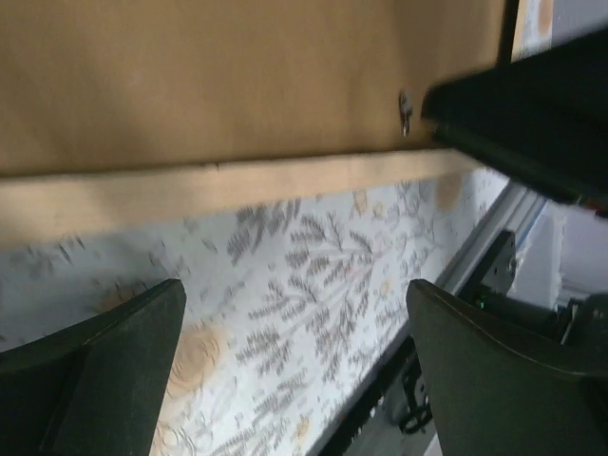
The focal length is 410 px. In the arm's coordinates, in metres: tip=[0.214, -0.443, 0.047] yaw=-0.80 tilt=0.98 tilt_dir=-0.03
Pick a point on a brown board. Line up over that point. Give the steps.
Brown board: pixel (134, 85)
Going straight down, the gripper lands at: (239, 263)
Error right in the image ≈ -0.041 m
Error up in the image ≈ 0.067 m
Image right, in the arm's axes = (cos(yaw), sin(yaw)) = (cos(-0.80), sin(-0.80)) = (0.697, -0.717)
Image up, in the arm's axes = (-sin(yaw), cos(yaw)) = (0.717, 0.697)
Move = error right × image right + error up × image up = -0.041 × (0.697, -0.717) + 0.067 × (0.717, 0.697) = (0.019, 0.076) m
Goal = tip + move = (0.214, -0.443) + (0.019, 0.076) = (0.233, -0.367) m
Distance to move = √(0.019² + 0.076²) = 0.078 m
Lined up already (within 0.02 m)? 0.078 ≥ 0.02, so no
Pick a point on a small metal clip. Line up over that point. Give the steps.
Small metal clip: pixel (406, 108)
Going straight down, the gripper lands at: (239, 263)
Error right in the image ≈ 0.107 m
Error up in the image ≈ 0.065 m
Image right, in the arm's axes = (cos(yaw), sin(yaw)) = (cos(-0.80), sin(-0.80)) = (0.697, -0.717)
Image up, in the arm's axes = (-sin(yaw), cos(yaw)) = (0.717, 0.697)
Move = error right × image right + error up × image up = 0.107 × (0.697, -0.717) + 0.065 × (0.717, 0.697) = (0.121, -0.031) m
Goal = tip + move = (0.214, -0.443) + (0.121, -0.031) = (0.335, -0.474) m
Distance to move = √(0.121² + (-0.031)²) = 0.125 m
Lined up already (within 0.02 m)? 0.125 ≥ 0.02, so no
